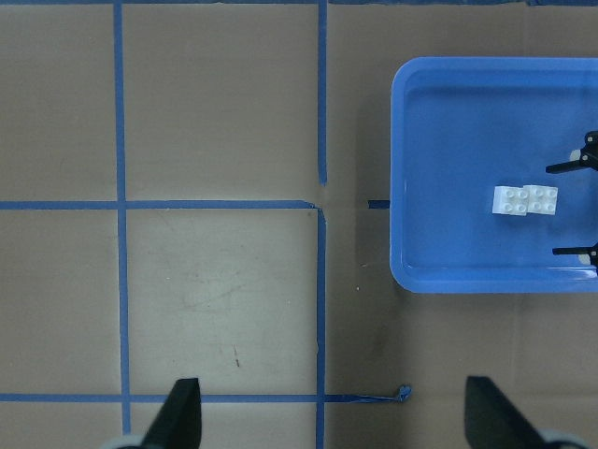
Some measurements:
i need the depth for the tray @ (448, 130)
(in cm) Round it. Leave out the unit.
51
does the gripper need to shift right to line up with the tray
Yep.
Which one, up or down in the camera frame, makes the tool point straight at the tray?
up
